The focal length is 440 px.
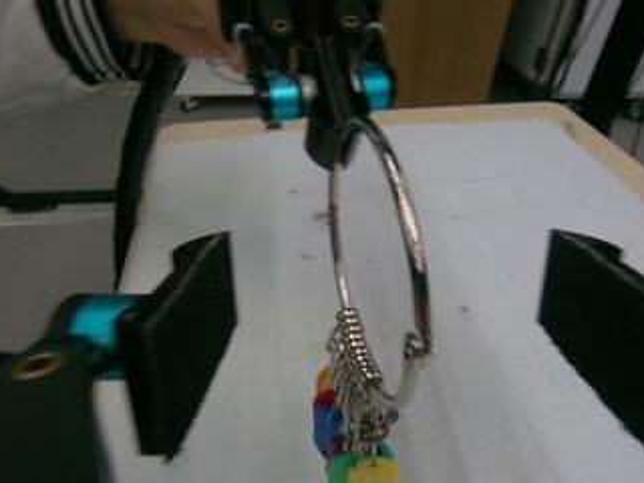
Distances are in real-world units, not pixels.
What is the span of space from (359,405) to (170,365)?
8.8 centimetres

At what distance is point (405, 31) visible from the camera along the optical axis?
179.2cm

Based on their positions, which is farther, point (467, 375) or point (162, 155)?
point (162, 155)

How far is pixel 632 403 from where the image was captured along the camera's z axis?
0.07 meters

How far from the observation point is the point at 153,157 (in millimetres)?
501

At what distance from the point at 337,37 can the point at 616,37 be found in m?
1.35

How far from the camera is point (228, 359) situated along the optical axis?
0.980 feet

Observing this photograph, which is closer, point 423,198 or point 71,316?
point 71,316

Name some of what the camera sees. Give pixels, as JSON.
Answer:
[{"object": "ring", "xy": [379, 242]}]

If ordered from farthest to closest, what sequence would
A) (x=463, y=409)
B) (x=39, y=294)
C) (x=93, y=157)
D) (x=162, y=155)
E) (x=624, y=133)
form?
(x=624, y=133)
(x=93, y=157)
(x=39, y=294)
(x=162, y=155)
(x=463, y=409)

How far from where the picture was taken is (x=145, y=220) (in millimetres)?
414

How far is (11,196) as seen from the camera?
1.50 metres

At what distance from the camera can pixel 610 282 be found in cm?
7.7

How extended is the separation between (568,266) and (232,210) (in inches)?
14.38

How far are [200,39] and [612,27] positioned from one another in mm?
1353

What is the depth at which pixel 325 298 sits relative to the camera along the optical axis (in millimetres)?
340

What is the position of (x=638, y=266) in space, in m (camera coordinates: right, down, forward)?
(0.275, 0.022, 0.365)

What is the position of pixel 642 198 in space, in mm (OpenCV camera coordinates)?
(360, -49, 471)
